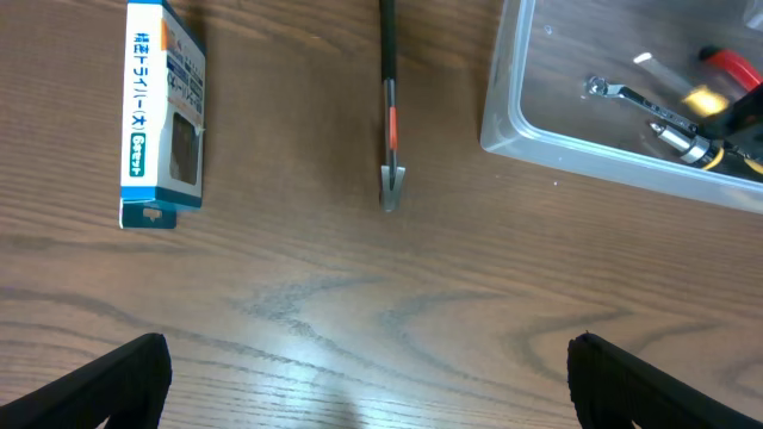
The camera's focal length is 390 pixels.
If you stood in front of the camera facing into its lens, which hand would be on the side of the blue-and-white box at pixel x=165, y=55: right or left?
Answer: right
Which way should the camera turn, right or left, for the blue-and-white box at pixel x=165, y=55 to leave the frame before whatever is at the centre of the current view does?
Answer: right
